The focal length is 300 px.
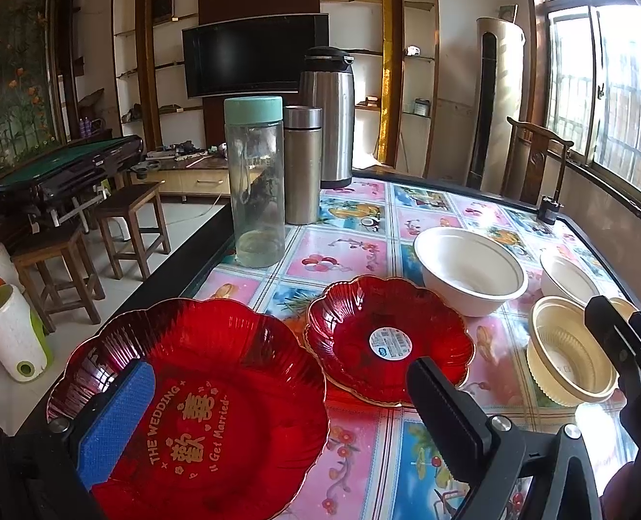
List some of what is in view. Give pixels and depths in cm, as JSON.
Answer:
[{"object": "large red plate", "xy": [197, 420], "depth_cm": 19.2}, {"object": "counter", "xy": [372, 483], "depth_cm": 16.5}]

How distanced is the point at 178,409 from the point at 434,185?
722 millimetres

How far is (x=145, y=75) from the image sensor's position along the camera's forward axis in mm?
2092

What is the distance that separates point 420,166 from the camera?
7.593 ft

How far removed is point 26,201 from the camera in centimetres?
93.0

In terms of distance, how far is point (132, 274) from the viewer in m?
1.50

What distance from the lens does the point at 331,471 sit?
0.17m

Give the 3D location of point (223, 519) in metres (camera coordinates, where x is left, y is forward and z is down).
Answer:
(0.049, 0.116, 0.149)

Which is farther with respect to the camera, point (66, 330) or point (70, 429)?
point (66, 330)

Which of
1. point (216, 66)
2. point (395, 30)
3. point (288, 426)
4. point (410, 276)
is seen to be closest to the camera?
point (288, 426)

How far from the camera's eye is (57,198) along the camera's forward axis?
104.0 centimetres

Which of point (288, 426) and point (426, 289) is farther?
point (426, 289)

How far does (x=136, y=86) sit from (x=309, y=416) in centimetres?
322.7

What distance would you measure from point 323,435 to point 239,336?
0.12 meters

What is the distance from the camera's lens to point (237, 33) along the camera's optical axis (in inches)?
73.08

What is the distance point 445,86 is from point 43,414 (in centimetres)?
269.1

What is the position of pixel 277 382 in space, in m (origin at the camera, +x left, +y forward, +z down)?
(0.032, 0.224, 0.098)

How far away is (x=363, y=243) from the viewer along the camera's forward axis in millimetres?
441
